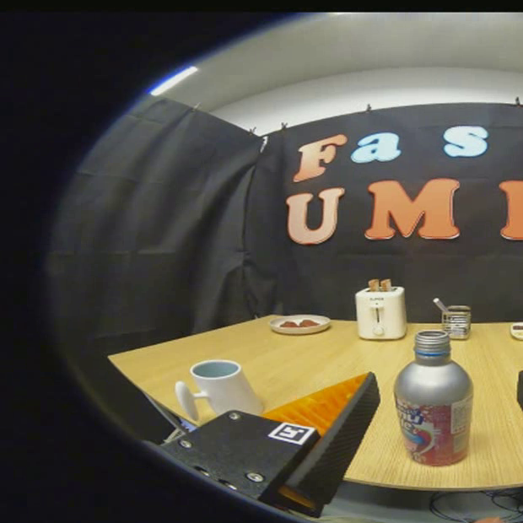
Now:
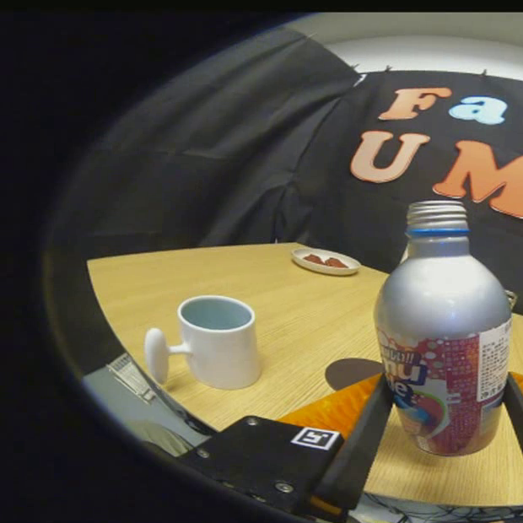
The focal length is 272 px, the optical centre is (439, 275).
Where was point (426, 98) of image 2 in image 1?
[327, 150]
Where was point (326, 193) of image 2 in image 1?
[280, 264]
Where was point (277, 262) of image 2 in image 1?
[260, 334]
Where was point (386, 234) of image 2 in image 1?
[345, 287]
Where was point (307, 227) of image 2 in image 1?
[277, 298]
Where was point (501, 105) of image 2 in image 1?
[393, 138]
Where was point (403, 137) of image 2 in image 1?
[322, 195]
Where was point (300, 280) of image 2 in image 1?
[283, 343]
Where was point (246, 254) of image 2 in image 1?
[229, 336]
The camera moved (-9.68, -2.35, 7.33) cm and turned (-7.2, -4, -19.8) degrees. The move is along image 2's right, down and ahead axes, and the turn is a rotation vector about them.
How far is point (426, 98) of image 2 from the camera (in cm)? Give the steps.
Match in image 1: (327, 150)
Lens distortion: too large to triangulate
Depth by eye ≈ 95.8 cm
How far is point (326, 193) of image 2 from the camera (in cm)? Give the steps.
Match in image 1: (280, 264)
Lens distortion: too large to triangulate
Depth by eye ≈ 106.1 cm
